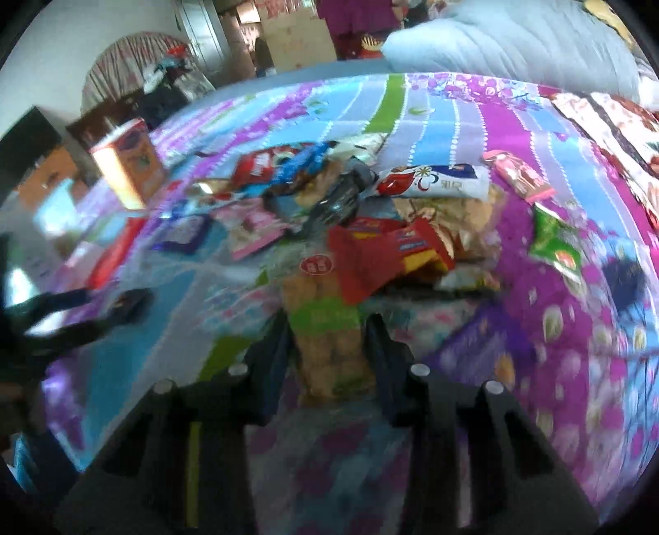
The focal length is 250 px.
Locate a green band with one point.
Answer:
[321,301]

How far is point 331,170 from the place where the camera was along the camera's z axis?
237 mm

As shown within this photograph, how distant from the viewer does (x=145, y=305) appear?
202 millimetres

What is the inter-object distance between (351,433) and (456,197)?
178 millimetres

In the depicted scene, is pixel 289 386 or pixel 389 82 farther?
pixel 389 82

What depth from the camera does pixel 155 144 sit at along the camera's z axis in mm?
617

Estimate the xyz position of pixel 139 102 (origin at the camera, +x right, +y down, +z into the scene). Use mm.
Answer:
(-1451, -1254, 1280)

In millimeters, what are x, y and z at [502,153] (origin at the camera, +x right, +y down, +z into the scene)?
(197, -120, 211)

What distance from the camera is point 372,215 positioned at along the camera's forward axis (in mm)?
211

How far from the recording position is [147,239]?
0.842 ft

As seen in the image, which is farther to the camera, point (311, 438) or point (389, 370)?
point (311, 438)

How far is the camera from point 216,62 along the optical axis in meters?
1.757

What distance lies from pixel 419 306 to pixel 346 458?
0.309ft

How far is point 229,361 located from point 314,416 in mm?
68

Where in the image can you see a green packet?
(556, 243)

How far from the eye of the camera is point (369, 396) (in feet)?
0.393

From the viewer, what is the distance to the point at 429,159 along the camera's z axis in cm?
25.2

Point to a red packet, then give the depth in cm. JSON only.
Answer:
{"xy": [371, 255], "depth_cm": 13.5}

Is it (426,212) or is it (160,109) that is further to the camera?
(160,109)

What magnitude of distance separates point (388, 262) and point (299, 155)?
14.9cm
